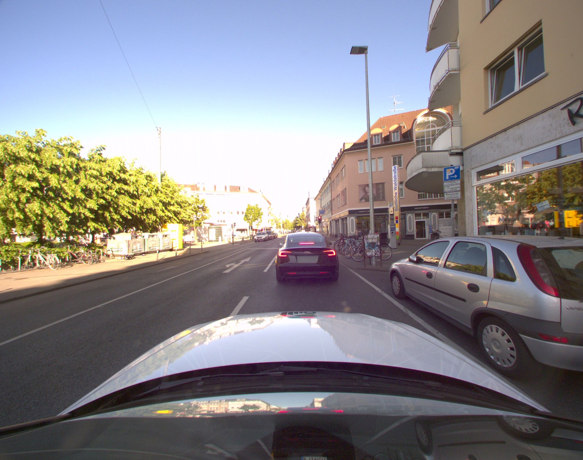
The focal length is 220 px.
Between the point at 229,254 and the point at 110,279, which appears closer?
the point at 110,279

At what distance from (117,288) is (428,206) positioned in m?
27.0

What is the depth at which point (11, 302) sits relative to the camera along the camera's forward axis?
585 cm

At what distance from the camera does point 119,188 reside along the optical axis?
47.1 feet

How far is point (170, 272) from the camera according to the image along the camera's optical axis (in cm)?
899

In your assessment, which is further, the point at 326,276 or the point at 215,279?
the point at 215,279

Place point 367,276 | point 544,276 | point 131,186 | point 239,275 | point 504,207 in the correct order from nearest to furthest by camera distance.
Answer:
point 544,276 < point 367,276 < point 239,275 < point 504,207 < point 131,186

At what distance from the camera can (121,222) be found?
15817 millimetres

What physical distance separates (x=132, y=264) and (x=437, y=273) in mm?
13914

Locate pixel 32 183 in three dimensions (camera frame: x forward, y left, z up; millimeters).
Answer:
(9785, 11778, 1997)

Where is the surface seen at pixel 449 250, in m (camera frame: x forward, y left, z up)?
(3.20, -2.26, -0.32)

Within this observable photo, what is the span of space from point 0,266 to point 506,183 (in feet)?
68.9

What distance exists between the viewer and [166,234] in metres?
18.0

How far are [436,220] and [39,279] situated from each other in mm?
29751

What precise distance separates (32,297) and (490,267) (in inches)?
410

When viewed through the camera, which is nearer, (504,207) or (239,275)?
(239,275)

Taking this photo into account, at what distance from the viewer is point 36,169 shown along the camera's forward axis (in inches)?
392

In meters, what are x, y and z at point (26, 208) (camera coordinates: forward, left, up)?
(9.91, 12.23, 0.93)

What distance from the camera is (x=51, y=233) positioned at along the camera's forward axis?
11070 mm

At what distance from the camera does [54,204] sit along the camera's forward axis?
10.9 meters

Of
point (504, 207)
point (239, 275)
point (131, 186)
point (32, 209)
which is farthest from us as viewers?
point (131, 186)

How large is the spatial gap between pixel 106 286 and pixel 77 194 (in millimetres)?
8132

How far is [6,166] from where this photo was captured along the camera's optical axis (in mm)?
9704
